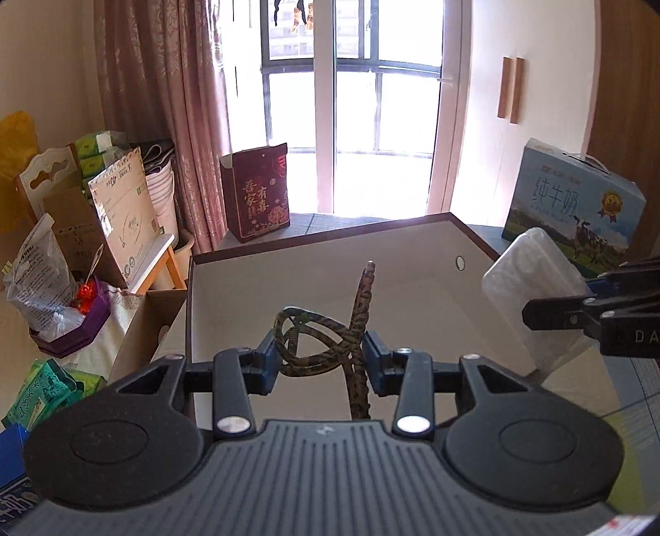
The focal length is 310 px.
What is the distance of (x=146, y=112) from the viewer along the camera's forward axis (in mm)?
1256

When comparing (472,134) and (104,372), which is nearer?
(104,372)

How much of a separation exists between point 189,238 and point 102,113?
0.939 m

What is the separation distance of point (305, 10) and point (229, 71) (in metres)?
0.530

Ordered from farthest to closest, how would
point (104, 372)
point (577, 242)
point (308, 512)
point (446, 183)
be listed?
point (446, 183)
point (104, 372)
point (577, 242)
point (308, 512)

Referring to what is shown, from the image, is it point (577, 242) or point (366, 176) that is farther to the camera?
point (366, 176)

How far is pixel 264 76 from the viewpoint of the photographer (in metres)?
1.468

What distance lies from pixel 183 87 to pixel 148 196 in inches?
20.73

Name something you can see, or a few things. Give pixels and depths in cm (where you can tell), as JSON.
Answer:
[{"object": "dark red gift bag", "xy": [258, 192], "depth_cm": 50.2}, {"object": "open white-lined box", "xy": [413, 256], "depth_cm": 42.4}, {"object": "blue milk carton box", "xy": [573, 202], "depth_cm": 42.9}, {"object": "case", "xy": [532, 280]}, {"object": "window", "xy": [351, 103]}]

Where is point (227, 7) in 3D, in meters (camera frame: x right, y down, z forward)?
(-0.500, -1.308, 1.100)

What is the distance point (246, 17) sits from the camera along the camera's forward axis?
119.2 cm

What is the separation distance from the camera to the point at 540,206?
49.1cm

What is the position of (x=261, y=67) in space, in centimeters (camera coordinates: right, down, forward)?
(-35.0, -107.2, 141.1)

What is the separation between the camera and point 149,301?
25.96 inches

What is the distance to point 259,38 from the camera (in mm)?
1293

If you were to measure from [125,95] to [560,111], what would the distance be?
1.843 metres

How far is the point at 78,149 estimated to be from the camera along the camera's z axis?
2.948 ft

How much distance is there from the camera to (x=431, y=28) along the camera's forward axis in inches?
45.84
